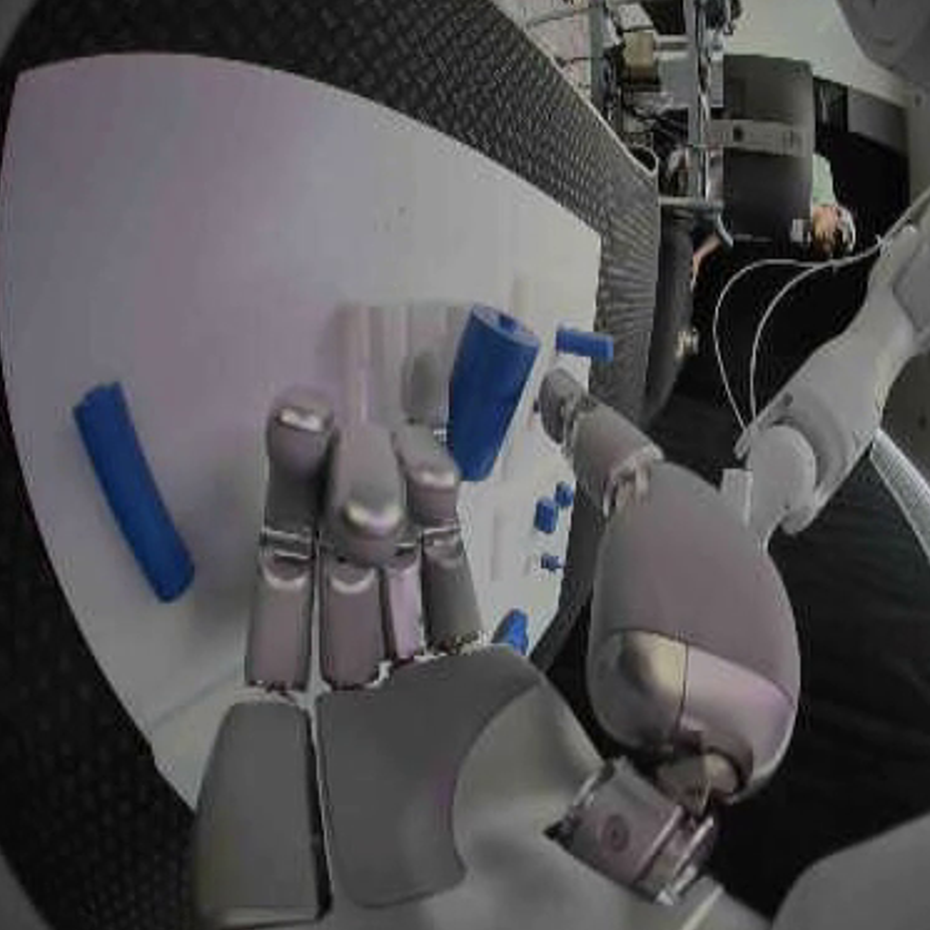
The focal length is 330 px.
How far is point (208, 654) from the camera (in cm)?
8.8
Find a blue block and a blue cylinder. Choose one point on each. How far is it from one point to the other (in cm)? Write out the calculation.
Blue block: pixel (574, 342), depth ≈ 23.1 cm
Blue cylinder: pixel (494, 355), depth ≈ 13.0 cm
Offset across the image ≈ 6.9 cm
Depth offset = 23.1 - 13.0 = 10.1 cm
Distance = sqrt(offset across the image^2 + depth offset^2) = sqrt(6.9^2 + 10.1^2) = 12.2 cm
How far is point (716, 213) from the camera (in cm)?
87.5
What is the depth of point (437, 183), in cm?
13.2
